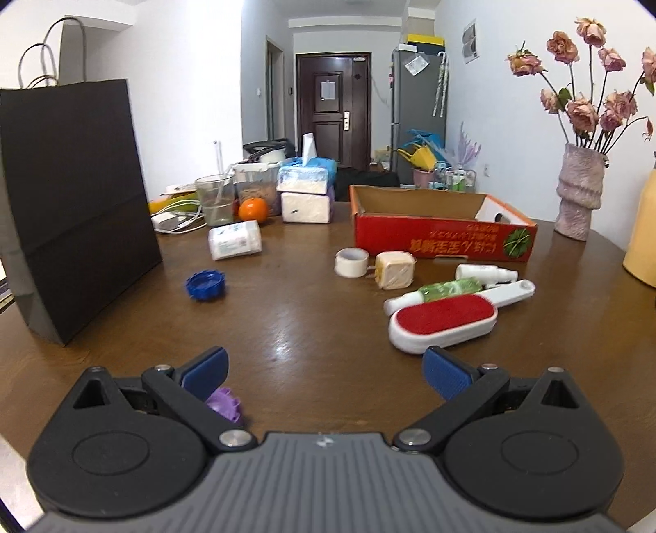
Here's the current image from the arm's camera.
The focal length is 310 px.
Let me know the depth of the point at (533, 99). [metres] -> Estimated at 1.075m.
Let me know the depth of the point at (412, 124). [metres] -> Estimated at 2.812m.
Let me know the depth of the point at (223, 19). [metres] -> Estimated at 2.030m.
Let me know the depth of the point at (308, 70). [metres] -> Estimated at 4.047m.
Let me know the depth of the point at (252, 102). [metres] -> Estimated at 2.751m.
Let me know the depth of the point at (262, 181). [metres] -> Estimated at 0.644m.
